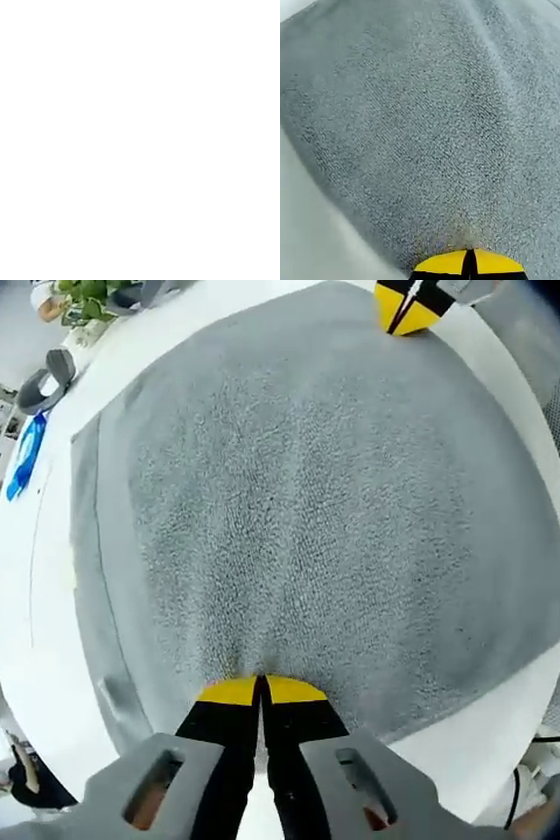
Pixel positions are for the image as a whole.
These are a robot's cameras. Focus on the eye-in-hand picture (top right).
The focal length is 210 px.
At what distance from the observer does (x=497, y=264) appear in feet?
0.25

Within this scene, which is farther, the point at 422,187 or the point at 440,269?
the point at 422,187

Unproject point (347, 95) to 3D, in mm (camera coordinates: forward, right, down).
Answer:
(129, -49, -30)

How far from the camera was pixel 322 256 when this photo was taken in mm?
105

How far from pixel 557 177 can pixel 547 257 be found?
62mm

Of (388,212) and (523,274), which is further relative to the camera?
(388,212)

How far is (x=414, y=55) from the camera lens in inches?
5.51

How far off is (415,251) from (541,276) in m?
0.10

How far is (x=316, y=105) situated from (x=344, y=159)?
4.3 centimetres

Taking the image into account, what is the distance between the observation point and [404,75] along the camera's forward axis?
0.444 feet

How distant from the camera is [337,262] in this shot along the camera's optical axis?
0.10 m

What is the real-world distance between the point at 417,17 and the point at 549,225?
7.54 inches

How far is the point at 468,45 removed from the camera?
147 mm

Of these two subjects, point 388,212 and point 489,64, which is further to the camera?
point 489,64

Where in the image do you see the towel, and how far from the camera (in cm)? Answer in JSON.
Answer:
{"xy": [452, 107], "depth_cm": 13.2}

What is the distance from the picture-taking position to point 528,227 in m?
0.12

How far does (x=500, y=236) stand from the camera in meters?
0.11

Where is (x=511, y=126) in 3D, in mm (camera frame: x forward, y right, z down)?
(133, 63, -10)
